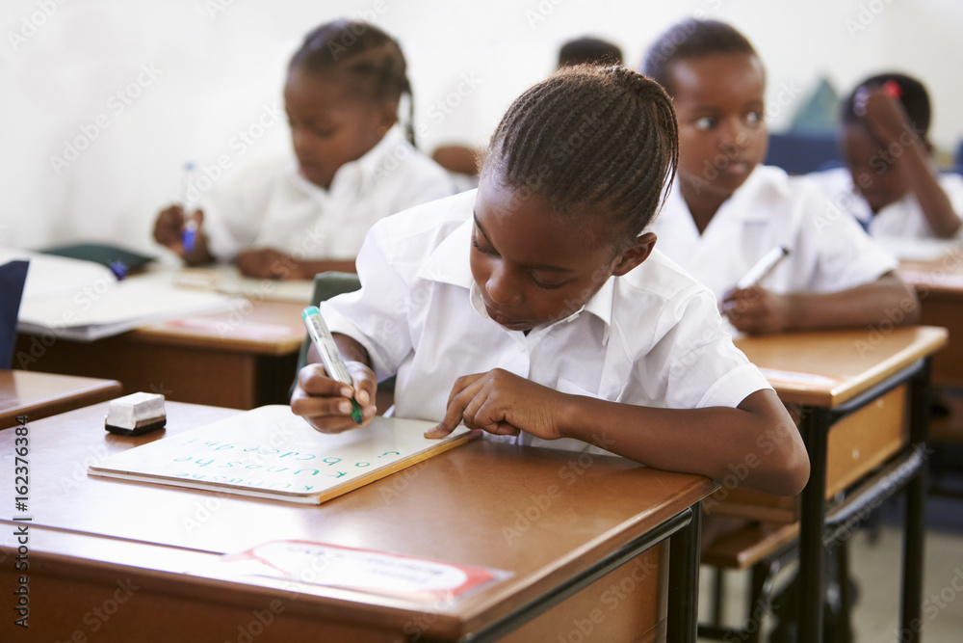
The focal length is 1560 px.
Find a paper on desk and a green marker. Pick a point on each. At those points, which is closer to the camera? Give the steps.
Paper on desk: at (362, 569), depth: about 107.7 cm
Green marker: at (329, 353), depth: about 135.7 cm
Comparison: 107.7 < 135.7
Closer: paper on desk
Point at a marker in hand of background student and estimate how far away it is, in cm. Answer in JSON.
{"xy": [751, 280], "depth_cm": 190.0}
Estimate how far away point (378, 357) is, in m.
1.530
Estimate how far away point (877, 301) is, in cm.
197.5
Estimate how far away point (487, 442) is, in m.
1.383
